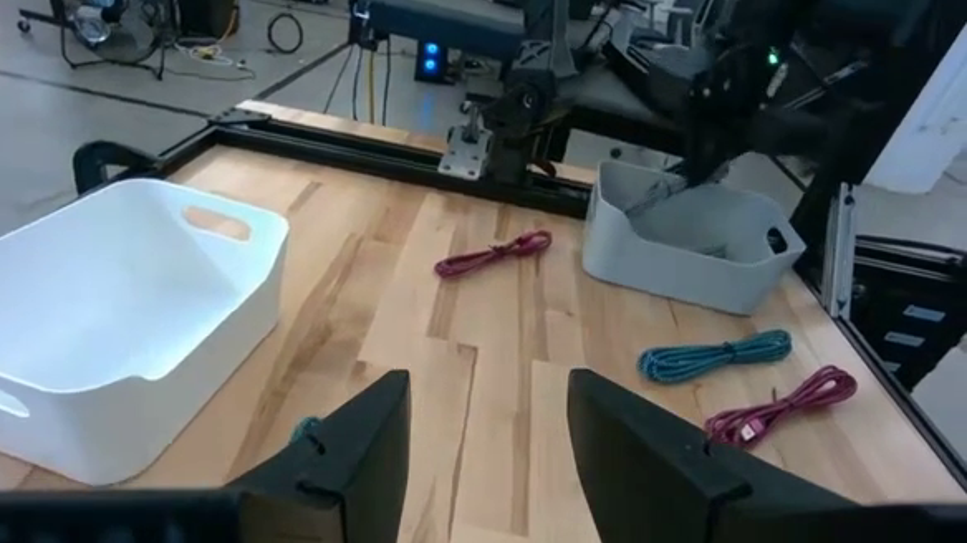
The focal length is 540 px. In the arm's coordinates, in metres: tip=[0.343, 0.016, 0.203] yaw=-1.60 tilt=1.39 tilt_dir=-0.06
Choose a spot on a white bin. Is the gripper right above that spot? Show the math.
White bin: pixel (91, 326)
Where the gripper would land: below the picture
Offset right in the picture ≈ -0.234 m
Offset up in the picture ≈ 0.230 m
Picture right, in the arm's axes = (cos(yaw), sin(yaw)) = (cos(-1.60), sin(-1.60)) = (-0.029, -1.000)
Picture up, in the arm's axes = (-sin(yaw), cos(yaw)) = (1.000, -0.029)
Move = offset right × picture right + offset up × picture up = -0.234 × (-0.029, -1.000) + 0.230 × (1.000, -0.029) = (0.237, 0.227) m
New position = tip + move = (0.343, 0.016) + (0.237, 0.227) = (0.580, 0.243) m
Length of the move = √(0.237² + 0.227²) = 0.328 m
Lined up (within 0.02 m)? 0.328 ≥ 0.02, so no
